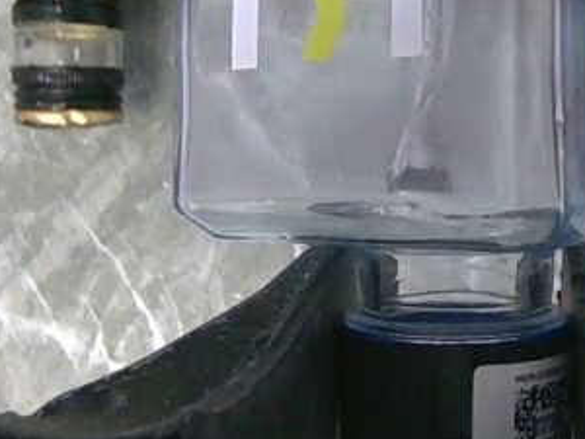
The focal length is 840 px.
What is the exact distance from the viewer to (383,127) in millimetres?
100

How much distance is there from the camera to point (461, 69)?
94 millimetres

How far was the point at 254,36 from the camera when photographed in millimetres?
111

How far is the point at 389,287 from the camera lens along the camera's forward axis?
0.12 metres

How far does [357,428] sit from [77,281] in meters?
0.19

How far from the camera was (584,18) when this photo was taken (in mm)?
93

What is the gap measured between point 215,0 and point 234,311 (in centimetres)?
4.0

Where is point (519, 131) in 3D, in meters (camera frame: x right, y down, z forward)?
(0.025, -0.010, 0.092)

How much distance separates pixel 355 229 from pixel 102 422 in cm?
4.1

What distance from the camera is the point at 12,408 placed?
0.965 feet

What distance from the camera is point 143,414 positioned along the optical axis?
0.256 feet

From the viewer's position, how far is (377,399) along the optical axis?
112 mm

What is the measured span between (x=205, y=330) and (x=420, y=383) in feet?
0.09

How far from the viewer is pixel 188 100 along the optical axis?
118mm

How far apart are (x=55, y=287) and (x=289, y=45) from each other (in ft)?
0.67

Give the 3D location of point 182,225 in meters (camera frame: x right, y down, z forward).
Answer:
(-0.034, 0.001, 0.292)

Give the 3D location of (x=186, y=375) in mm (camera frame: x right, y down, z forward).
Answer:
(-10, 15, 90)
